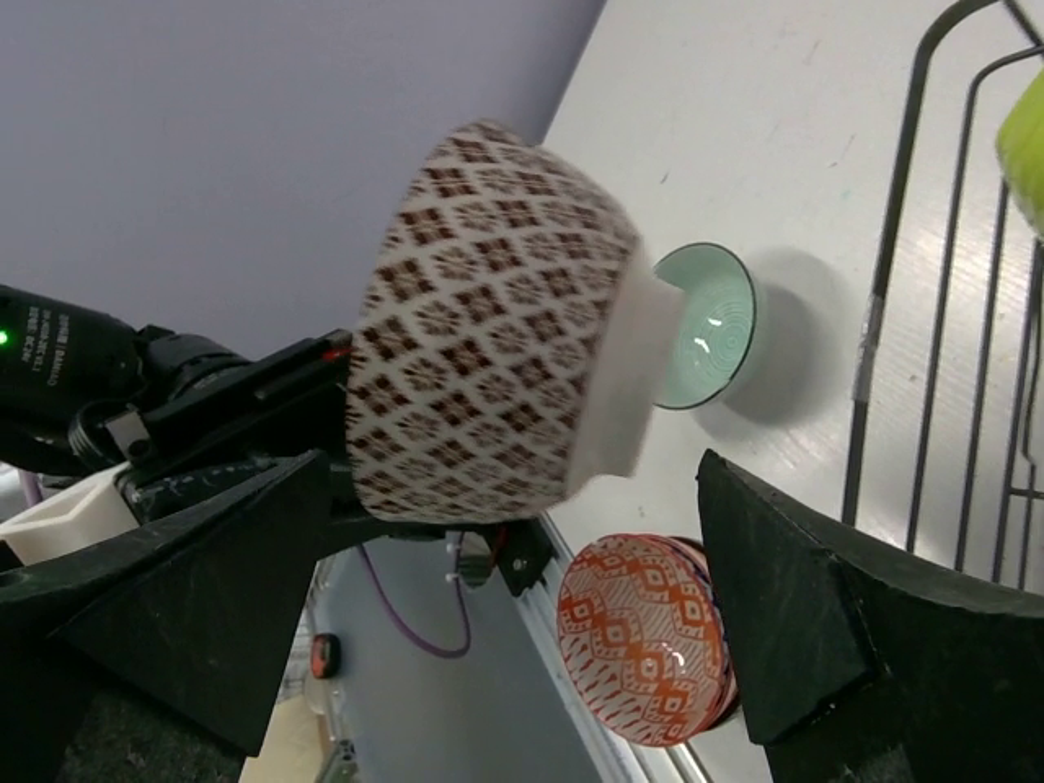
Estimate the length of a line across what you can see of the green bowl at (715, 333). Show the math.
Real size ~ 10.3 cm
Edge pixels: (705, 243), (709, 400)
Size in pixels = sqrt((709 - 705)**2 + (400 - 243)**2) = 157 px
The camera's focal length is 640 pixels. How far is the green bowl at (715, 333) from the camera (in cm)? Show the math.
Depth = focal length * real size / size in pixels = 640 * 10.3 / 157 = 42.0 cm
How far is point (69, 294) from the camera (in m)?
0.666
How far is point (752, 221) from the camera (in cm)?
46.6
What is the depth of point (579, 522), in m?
0.564
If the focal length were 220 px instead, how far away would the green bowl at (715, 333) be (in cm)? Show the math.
Depth = focal length * real size / size in pixels = 220 * 10.3 / 157 = 14.4 cm
